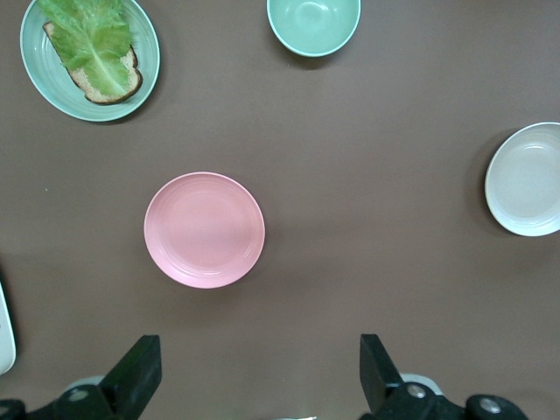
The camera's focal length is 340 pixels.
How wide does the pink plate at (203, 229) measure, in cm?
around 20.0 centimeters
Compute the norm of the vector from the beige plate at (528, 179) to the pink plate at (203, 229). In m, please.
around 0.576 meters
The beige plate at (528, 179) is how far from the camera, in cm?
around 59.3 centimeters
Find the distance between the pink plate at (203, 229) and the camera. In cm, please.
around 58.3 centimeters
